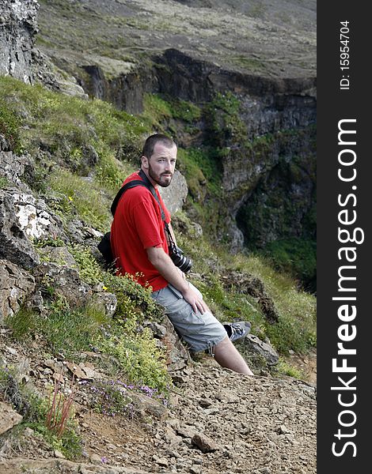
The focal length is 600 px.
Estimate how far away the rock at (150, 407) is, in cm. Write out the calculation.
Edges: (129, 396), (167, 412)
Real size ~ 29.1 cm
Apparent size = sqrt((167 - 129)**2 + (412 - 396)**2) = 41 px
Depth = focal length * real size / apparent size = 600 * 29.1 / 41 = 425.9 cm
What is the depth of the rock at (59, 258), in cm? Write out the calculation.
Edges: (38, 252), (74, 258)
Real size ~ 33.4 cm
Apparent size = sqrt((74 - 38)**2 + (258 - 252)**2) = 36 px
Depth = focal length * real size / apparent size = 600 * 33.4 / 36 = 556.7 cm
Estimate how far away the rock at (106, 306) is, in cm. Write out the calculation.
Edges: (109, 292), (109, 316)
Real size ~ 21.4 cm
Apparent size = 316 - 292 = 24 px
Depth = focal length * real size / apparent size = 600 * 21.4 / 24 = 535.0 cm
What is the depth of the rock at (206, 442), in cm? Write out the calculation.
Edges: (194, 434), (218, 450)
Real size ~ 19.1 cm
Apparent size = sqrt((218 - 194)**2 + (450 - 434)**2) = 29 px
Depth = focal length * real size / apparent size = 600 * 19.1 / 29 = 395.2 cm
